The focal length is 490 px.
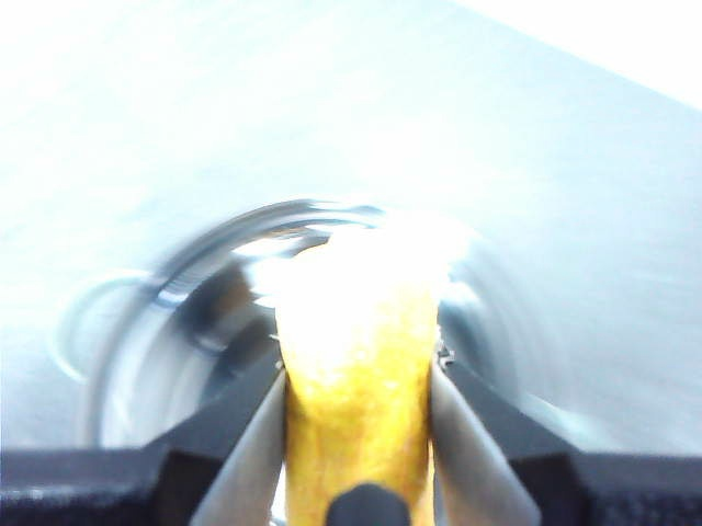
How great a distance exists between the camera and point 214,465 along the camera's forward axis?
77 millimetres

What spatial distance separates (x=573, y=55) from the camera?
1.775ft

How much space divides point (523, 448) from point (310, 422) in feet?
0.144

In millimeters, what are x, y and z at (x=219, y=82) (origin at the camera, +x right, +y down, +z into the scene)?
(-147, -188, 522)

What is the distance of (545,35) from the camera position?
1.821 ft

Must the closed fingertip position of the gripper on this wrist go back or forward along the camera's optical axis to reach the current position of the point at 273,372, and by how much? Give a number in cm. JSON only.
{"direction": "back", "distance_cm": 2.3}

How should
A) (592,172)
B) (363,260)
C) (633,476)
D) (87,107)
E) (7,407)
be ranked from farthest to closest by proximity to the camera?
1. (87,107)
2. (592,172)
3. (7,407)
4. (363,260)
5. (633,476)

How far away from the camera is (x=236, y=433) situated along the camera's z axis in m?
0.085

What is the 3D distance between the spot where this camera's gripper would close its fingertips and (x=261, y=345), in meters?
0.191

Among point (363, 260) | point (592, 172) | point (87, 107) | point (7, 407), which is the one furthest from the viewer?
point (87, 107)

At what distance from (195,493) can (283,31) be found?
0.572 metres

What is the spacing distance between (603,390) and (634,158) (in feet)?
0.768

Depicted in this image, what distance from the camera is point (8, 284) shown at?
1.367 ft

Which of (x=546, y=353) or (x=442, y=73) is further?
(x=442, y=73)

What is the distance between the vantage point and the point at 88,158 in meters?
0.476

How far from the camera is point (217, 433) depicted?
8.4 cm

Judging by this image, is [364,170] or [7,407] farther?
[364,170]

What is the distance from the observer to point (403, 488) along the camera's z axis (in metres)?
0.102

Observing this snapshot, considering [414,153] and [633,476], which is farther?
[414,153]

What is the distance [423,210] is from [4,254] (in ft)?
1.209

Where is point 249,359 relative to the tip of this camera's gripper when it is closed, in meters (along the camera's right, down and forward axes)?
(-0.069, 0.036, 0.175)

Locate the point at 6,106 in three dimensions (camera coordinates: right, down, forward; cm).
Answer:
(-36.2, -15.9, 50.6)

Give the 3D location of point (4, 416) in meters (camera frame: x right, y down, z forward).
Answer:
(-0.265, 0.116, 0.369)

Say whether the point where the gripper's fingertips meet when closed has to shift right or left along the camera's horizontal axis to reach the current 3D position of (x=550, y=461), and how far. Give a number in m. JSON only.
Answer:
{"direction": "right", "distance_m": 0.027}

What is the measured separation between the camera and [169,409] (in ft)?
0.904

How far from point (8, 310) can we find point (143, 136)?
19.8cm

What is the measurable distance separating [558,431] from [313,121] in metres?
0.356
